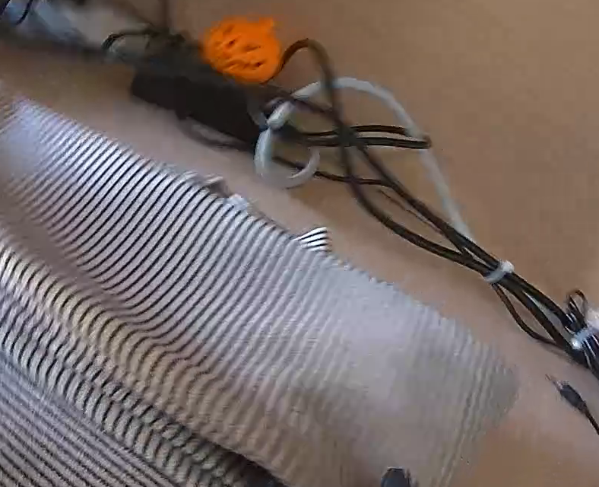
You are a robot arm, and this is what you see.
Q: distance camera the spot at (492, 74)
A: 0.361 m
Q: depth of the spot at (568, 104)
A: 0.344 m
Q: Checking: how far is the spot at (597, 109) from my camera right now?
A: 0.336 m
